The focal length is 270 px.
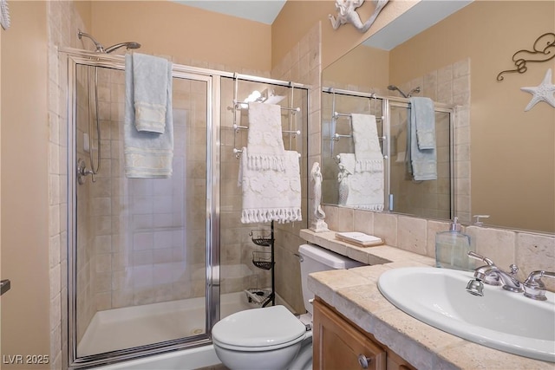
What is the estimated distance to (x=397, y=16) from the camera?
1.28 m

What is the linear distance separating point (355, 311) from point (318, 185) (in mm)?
1060

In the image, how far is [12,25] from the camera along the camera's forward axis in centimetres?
98

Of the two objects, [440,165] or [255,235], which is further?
[255,235]

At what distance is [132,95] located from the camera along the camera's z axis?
154 centimetres

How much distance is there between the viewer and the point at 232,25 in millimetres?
2574

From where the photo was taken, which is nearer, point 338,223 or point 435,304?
point 435,304

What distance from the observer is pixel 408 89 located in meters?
1.22

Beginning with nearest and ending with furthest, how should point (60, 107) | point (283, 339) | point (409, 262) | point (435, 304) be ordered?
point (435, 304)
point (409, 262)
point (283, 339)
point (60, 107)

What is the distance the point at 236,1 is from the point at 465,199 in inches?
95.0

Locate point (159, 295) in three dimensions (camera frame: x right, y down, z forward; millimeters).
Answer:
(-979, 925, 2211)

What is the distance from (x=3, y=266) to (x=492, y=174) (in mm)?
1699

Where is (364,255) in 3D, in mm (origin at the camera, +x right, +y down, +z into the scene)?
(378, 305, 1151)

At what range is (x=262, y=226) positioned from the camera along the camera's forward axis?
7.32 ft

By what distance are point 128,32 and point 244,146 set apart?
1.59 meters

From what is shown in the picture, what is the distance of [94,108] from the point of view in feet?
6.13

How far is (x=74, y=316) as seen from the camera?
1.56 m

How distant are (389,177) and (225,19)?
87.5 inches

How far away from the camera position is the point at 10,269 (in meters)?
0.98

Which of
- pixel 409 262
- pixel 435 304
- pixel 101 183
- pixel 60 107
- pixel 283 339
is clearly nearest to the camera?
pixel 435 304

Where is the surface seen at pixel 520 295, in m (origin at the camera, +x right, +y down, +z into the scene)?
(0.59, 0.27, 0.65)

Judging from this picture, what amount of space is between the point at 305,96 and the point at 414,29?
0.94 m

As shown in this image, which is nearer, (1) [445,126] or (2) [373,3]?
(1) [445,126]
